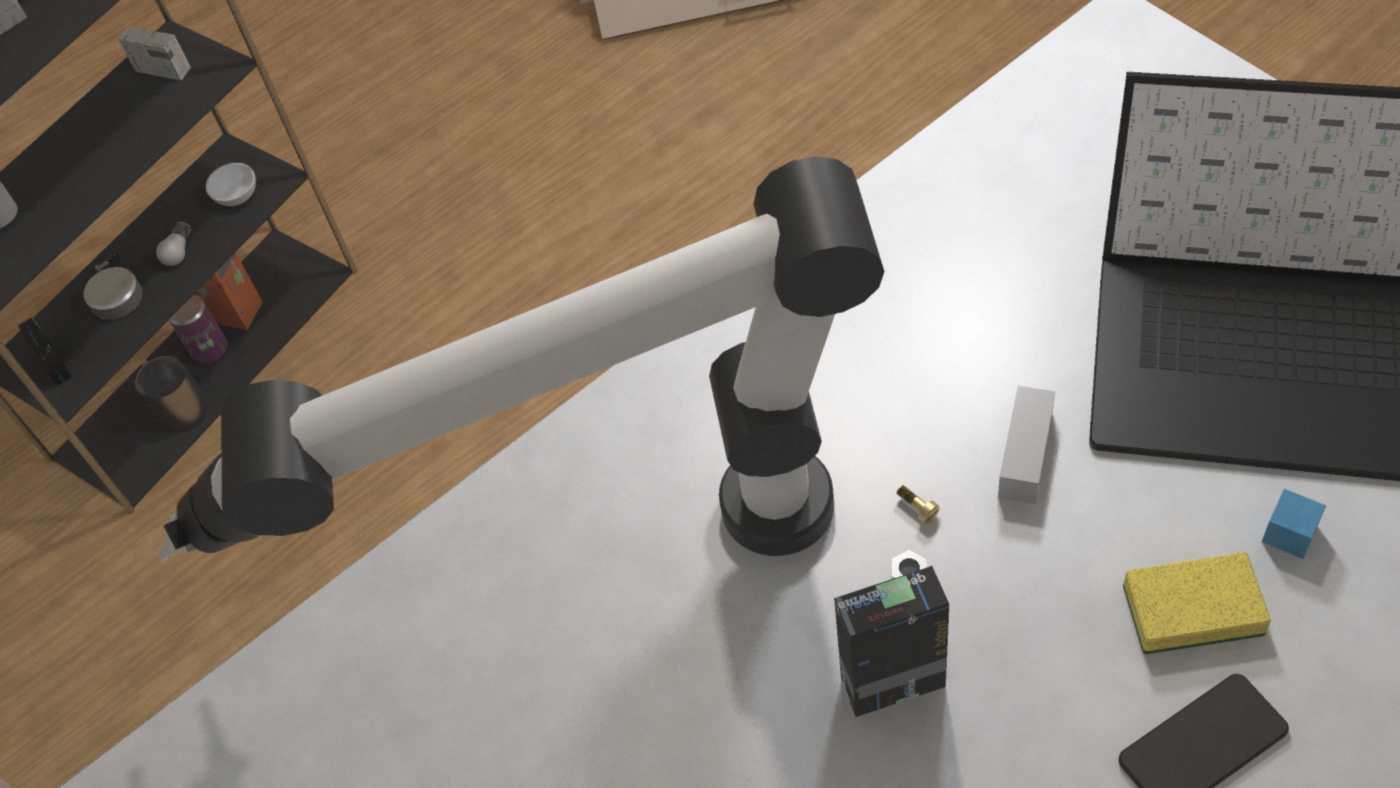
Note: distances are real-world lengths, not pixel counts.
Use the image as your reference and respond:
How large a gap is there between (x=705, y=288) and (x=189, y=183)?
174.5 cm

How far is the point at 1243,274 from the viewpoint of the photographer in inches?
66.71

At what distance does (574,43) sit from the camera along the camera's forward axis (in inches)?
126.39

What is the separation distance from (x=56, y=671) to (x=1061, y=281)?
5.616 ft

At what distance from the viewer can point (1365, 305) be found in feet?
5.43

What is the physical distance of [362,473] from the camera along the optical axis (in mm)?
2697

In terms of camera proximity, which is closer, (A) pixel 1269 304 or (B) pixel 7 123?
(A) pixel 1269 304

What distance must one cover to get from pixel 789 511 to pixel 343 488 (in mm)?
1314

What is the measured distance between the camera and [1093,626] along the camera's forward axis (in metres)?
1.51

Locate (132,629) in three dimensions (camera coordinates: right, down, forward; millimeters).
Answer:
(-900, 374, 2579)

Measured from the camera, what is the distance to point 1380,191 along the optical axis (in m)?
1.61

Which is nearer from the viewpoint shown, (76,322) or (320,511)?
(320,511)

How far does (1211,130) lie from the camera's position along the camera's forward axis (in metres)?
1.61

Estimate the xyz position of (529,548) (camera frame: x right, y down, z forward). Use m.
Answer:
(-0.170, 0.154, 1.617)

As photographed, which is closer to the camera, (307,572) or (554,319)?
(554,319)

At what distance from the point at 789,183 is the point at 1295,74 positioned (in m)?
2.03

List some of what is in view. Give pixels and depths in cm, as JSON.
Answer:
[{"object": "cube", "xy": [1293, 523], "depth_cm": 149.9}, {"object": "sponge", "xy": [1196, 603], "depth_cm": 147.7}]

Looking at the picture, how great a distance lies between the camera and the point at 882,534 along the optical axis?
62.35 inches
